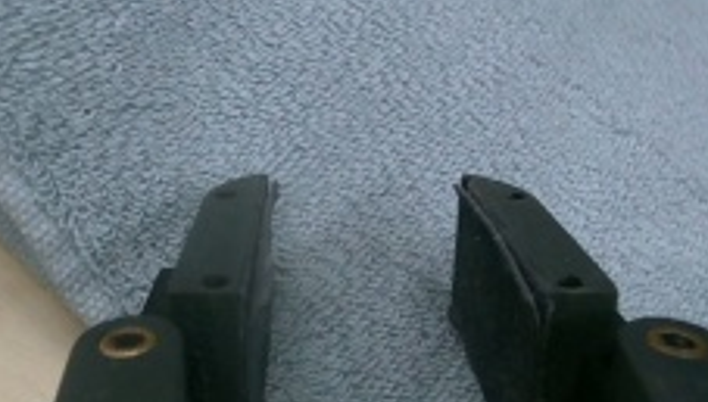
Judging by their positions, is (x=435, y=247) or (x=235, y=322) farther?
(x=435, y=247)

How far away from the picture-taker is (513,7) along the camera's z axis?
0.556 feet

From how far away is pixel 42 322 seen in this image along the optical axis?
9.6cm

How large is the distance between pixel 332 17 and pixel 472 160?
0.042 meters

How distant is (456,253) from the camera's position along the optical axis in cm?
10.1

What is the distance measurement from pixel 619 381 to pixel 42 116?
0.081 meters

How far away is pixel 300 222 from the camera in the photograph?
11.1 centimetres

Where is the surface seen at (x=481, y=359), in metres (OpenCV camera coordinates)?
(0.017, 0.021, 0.093)

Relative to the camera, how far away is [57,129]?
9.4 cm

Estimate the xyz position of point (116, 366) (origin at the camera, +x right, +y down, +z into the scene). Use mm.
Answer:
(-23, 16, 63)

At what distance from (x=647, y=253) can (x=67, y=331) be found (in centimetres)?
11.1

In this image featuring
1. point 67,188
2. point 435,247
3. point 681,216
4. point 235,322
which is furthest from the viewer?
point 681,216

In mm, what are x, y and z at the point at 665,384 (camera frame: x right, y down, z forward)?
(29, 17, 66)

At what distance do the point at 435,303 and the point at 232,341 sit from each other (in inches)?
1.90

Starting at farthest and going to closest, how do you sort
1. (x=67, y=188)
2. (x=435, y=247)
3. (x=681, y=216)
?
(x=681, y=216) → (x=435, y=247) → (x=67, y=188)

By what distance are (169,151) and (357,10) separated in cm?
6.1

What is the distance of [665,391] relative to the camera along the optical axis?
6.5 centimetres

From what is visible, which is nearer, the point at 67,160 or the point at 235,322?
the point at 235,322

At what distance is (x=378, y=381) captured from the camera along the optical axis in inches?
3.92

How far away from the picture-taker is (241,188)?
9.5 cm

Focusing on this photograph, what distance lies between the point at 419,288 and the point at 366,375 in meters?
0.019

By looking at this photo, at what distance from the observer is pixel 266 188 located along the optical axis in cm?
9.6

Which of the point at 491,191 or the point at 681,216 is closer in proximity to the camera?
the point at 491,191
